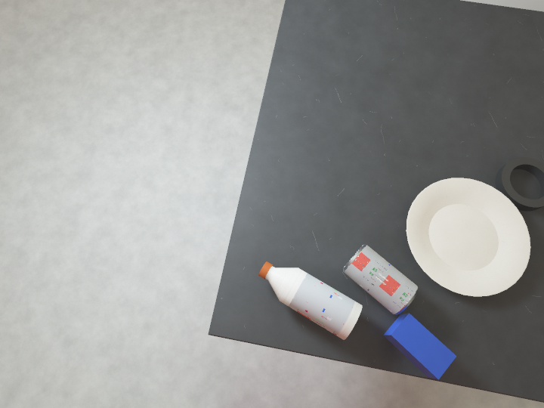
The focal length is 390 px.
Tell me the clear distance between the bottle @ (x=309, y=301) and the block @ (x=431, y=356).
6.2 cm
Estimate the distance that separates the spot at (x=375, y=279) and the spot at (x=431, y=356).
15.1 cm
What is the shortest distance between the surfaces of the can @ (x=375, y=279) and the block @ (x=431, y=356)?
1.0 cm
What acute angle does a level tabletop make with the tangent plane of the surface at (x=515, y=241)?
22 degrees
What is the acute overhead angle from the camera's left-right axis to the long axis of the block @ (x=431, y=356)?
44 degrees
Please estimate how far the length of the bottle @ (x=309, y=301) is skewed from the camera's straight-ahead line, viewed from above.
58 degrees
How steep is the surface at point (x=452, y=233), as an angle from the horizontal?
0 degrees
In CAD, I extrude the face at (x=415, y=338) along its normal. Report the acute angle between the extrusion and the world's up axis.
0 degrees
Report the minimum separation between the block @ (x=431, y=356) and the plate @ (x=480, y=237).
8.5 cm
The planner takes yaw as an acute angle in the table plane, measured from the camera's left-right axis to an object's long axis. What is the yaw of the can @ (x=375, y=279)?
42 degrees
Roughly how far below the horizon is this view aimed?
71 degrees
